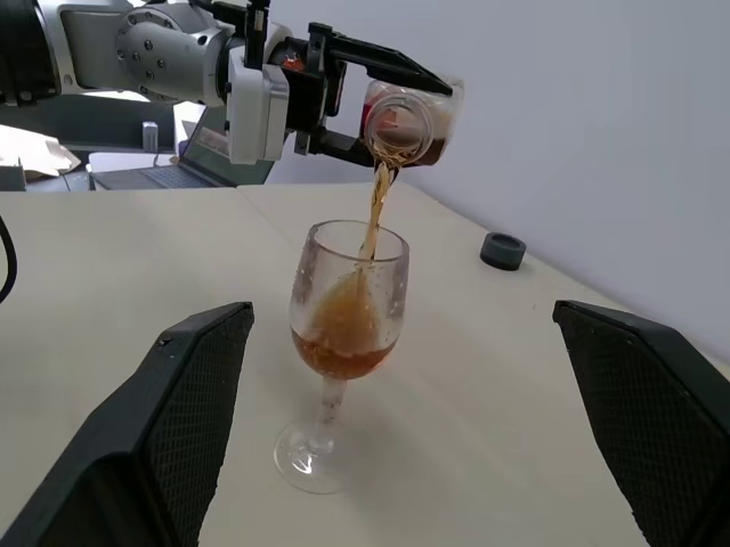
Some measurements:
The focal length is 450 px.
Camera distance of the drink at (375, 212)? around 27.9 cm
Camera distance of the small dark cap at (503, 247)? around 66.8 cm
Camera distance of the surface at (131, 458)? around 5.5 cm
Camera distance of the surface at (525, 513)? around 31.6 cm
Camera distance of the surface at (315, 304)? around 26.0 cm
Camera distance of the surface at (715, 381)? around 6.5 cm
